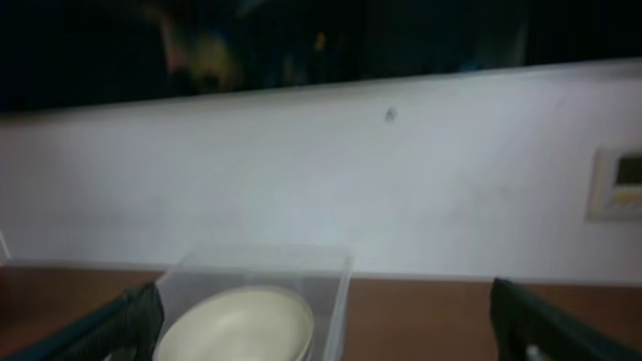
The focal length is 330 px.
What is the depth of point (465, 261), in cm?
64.6
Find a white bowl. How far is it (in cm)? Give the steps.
Position in the image: (251, 325)
Edge pixels: (175, 323), (313, 323)
Apparent size = 313 - 175 = 138 px
True size ≈ 20.0 cm
Depth = focal length * true size / apparent size = 330 * 20.0 / 138 = 47.8 cm
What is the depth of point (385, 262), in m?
0.68
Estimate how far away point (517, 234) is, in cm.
61.2
